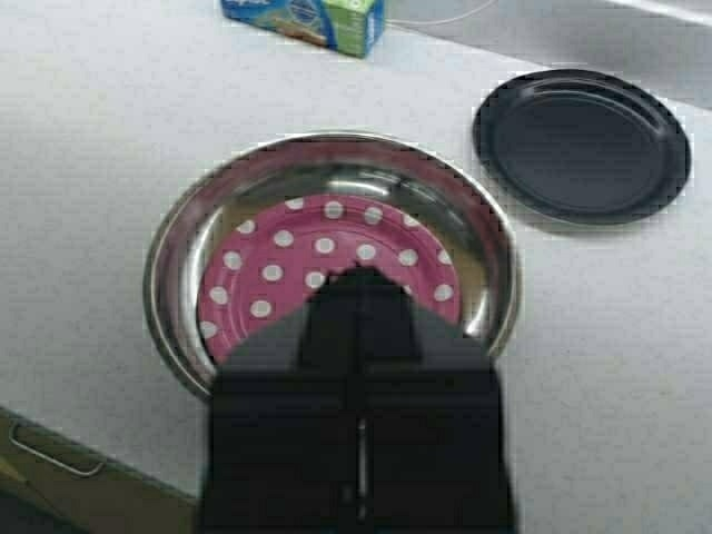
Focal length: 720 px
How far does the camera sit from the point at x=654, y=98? 631 mm
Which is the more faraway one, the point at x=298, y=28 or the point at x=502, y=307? the point at x=298, y=28
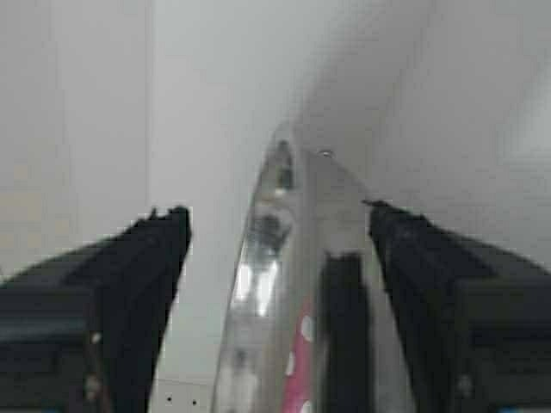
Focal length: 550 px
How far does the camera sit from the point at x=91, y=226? 482 mm
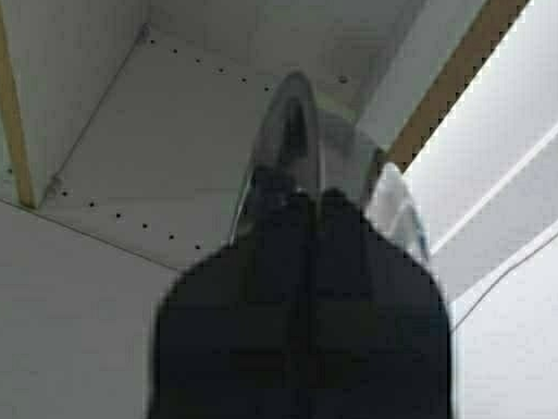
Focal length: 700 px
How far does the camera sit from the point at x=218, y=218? 783 mm
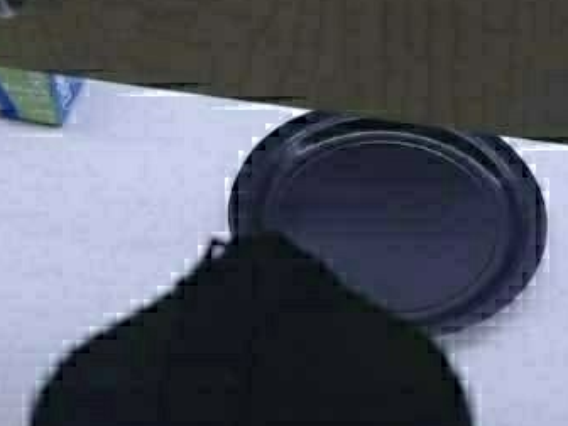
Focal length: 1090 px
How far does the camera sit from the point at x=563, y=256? 643 mm
